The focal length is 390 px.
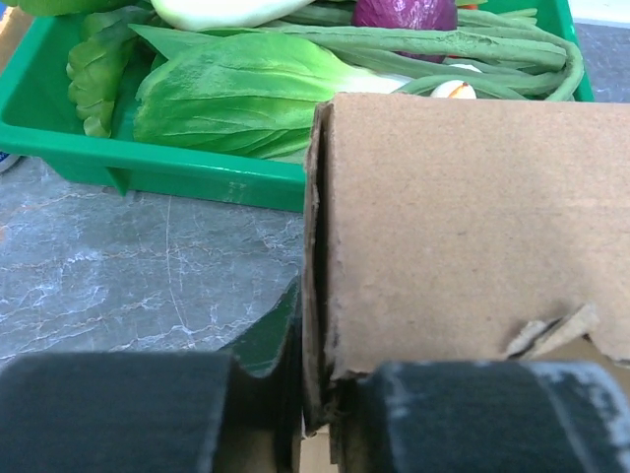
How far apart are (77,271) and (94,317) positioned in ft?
0.11

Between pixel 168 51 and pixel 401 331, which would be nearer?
pixel 401 331

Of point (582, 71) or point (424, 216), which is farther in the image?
point (582, 71)

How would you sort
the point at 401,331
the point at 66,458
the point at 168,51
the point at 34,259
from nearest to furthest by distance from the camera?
1. the point at 66,458
2. the point at 401,331
3. the point at 168,51
4. the point at 34,259

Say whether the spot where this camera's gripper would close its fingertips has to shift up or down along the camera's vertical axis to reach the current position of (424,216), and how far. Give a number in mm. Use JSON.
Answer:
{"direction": "up", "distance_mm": 24}

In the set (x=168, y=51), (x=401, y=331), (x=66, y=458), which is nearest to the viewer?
(x=66, y=458)

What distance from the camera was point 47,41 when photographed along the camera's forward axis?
0.23 metres

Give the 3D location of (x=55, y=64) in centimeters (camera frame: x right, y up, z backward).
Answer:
(-16.6, 10.8, -23.9)

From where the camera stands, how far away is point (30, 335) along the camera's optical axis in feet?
0.71

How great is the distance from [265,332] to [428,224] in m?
0.05

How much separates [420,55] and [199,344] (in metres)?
0.22

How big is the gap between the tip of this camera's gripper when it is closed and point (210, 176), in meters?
0.10

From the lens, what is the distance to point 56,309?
22.5 centimetres

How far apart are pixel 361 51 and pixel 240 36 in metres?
0.07

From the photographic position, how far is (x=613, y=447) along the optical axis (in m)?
0.03

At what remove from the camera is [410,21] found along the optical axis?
0.821ft

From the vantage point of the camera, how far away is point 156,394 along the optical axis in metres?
0.03

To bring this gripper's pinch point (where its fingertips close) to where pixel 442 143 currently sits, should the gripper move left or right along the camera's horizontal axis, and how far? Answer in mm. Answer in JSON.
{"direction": "right", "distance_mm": 30}

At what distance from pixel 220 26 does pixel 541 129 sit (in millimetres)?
213

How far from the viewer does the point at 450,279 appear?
69 millimetres

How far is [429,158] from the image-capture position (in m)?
0.09

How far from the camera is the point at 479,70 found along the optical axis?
0.24 meters

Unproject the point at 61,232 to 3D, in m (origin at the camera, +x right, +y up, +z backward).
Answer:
(-0.166, 0.003, -0.245)

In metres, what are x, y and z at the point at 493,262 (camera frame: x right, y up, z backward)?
(0.032, -0.005, -0.070)

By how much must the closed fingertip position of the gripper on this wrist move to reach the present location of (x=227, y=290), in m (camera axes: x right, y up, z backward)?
(-0.056, -0.014, -0.094)

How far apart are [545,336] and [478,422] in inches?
1.57

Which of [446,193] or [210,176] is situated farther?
[210,176]
